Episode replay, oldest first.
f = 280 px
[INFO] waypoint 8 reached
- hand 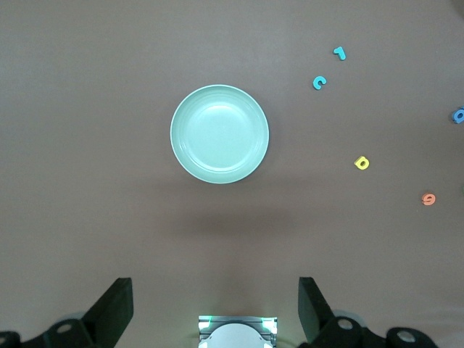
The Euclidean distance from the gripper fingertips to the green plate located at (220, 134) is 0.44 metres.
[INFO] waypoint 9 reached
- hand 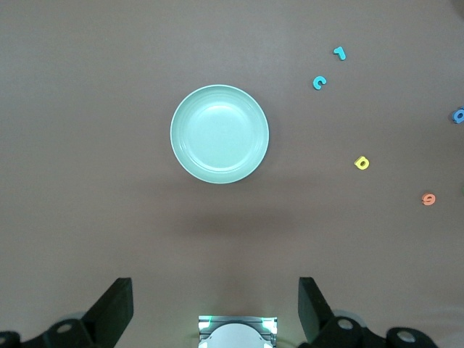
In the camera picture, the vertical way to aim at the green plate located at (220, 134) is up.
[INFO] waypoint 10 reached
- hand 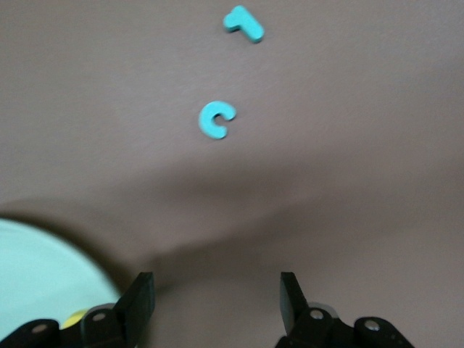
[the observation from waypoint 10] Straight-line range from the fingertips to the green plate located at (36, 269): 0.13 metres.
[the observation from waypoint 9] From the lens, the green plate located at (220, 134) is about 0.58 metres away.
